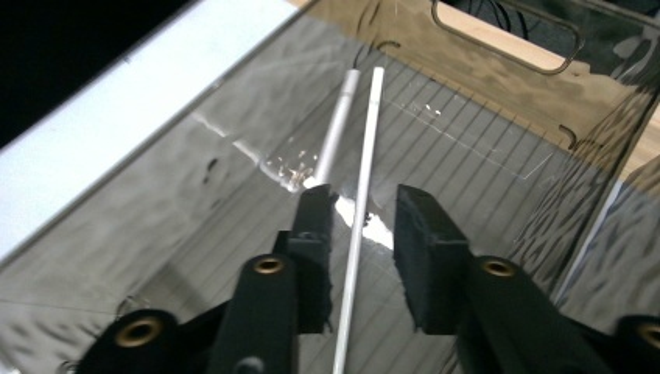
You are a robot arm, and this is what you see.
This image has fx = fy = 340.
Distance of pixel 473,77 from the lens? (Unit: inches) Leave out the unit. 8.9
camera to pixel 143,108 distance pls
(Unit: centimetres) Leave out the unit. 24.7
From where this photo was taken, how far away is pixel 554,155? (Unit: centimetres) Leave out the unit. 20.6
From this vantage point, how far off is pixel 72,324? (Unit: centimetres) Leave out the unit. 14.6
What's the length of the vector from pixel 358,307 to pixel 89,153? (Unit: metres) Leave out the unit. 0.209
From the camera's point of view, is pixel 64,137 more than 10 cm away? yes
